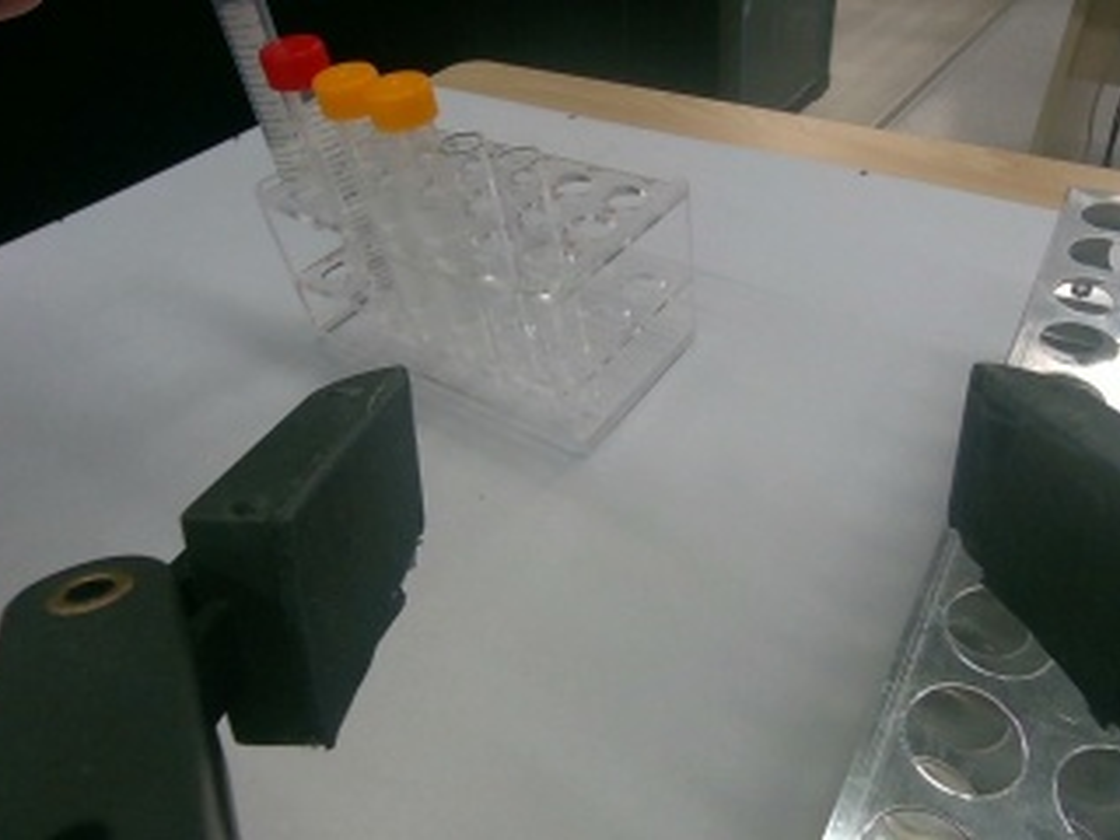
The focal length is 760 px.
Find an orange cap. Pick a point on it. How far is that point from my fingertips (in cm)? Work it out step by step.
Where the fingertips would meet: at (693, 464), depth ~ 11.2 cm
Orange cap: at (400, 96), depth ~ 22.8 cm
Forward = object depth - fingertip depth = 22.8 - 11.2 = 11.6 cm
Right of the fingertips ~ -7.9 cm
Down from the fingertips ~ -10.4 cm
Total distance = sqrt(forward**2 + right**2 + down**2) = sqrt(11.6**2 + (-7.9)**2 + (-10.4)**2) = 17.5 cm
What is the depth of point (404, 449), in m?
0.10
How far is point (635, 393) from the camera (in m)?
0.29
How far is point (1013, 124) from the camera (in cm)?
200.9
